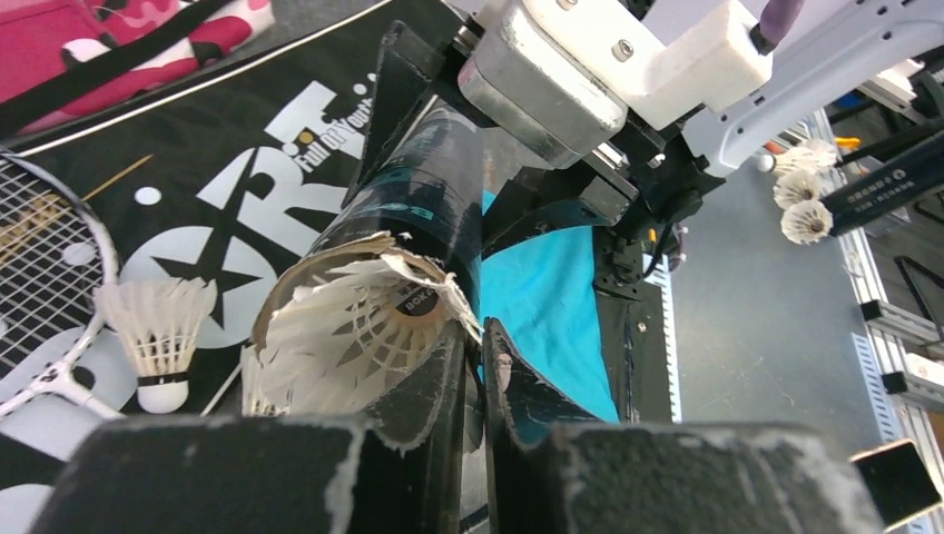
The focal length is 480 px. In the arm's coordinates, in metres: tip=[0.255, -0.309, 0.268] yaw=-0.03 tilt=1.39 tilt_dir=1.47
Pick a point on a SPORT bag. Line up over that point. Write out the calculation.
SPORT bag: pixel (223, 178)
Going straight down, the gripper lands at: (356, 444)
Offset right in the picture ≈ -0.132 m
Offset up in the picture ≈ 0.202 m
Picture right, in the arm's axes = (cos(yaw), sin(yaw)) = (cos(-0.03), sin(-0.03)) = (1.000, -0.030)
Picture up, in the arm's axes = (-sin(yaw), cos(yaw)) = (0.030, 1.000)
Move = offset right · picture right + offset up · picture up = -0.132 · (1.000, -0.030) + 0.202 · (0.030, 1.000) = (-0.126, 0.206) m
Goal = tip + move = (0.255, -0.309) + (-0.126, 0.206) = (0.129, -0.103) m
Distance to move = √((-0.126)² + 0.206²) = 0.241 m
Already lined up (within 0.02 m)? 0.241 ≥ 0.02, so no
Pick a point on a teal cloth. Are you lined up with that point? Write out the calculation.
Teal cloth: pixel (546, 300)
Going straight down, the gripper lands at: (356, 444)
Offset right in the picture ≈ 0.164 m
Offset up in the picture ≈ 0.138 m
Picture right, in the arm's axes = (cos(yaw), sin(yaw)) = (cos(-0.03), sin(-0.03)) = (1.000, -0.030)
Picture up, in the arm's axes = (-sin(yaw), cos(yaw)) = (0.030, 1.000)
Move = offset right · picture right + offset up · picture up = 0.164 · (1.000, -0.030) + 0.138 · (0.030, 1.000) = (0.168, 0.133) m
Goal = tip + move = (0.255, -0.309) + (0.168, 0.133) = (0.423, -0.176) m
Distance to move = √(0.168² + 0.133²) = 0.214 m
Lined up (within 0.02 m)? 0.214 ≥ 0.02, so no
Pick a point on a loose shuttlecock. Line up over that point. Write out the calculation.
Loose shuttlecock: pixel (156, 328)
Going straight down, the gripper lands at: (356, 444)
Offset right in the picture ≈ -0.134 m
Offset up in the picture ≈ 0.054 m
Picture right, in the arm's axes = (cos(yaw), sin(yaw)) = (cos(-0.03), sin(-0.03)) = (1.000, -0.030)
Picture up, in the arm's axes = (-sin(yaw), cos(yaw)) = (0.030, 1.000)
Move = offset right · picture right + offset up · picture up = -0.134 · (1.000, -0.030) + 0.054 · (0.030, 1.000) = (-0.132, 0.058) m
Goal = tip + move = (0.255, -0.309) + (-0.132, 0.058) = (0.123, -0.251) m
Distance to move = √((-0.132)² + 0.058²) = 0.144 m
Already lined up (within 0.02 m)? 0.144 ≥ 0.02, so no
